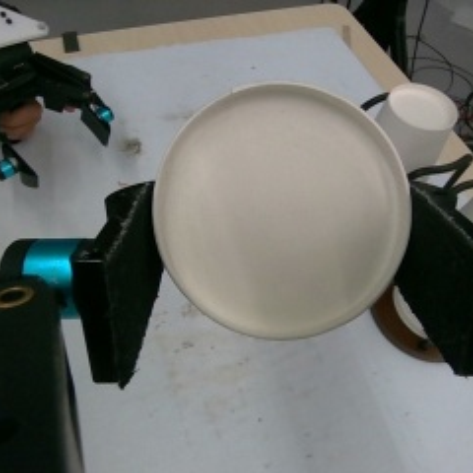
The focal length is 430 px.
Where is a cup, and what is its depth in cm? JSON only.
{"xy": [418, 113], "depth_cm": 32.2}
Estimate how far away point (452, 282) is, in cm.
8.2
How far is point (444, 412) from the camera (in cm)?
34.6
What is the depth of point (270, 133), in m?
0.099
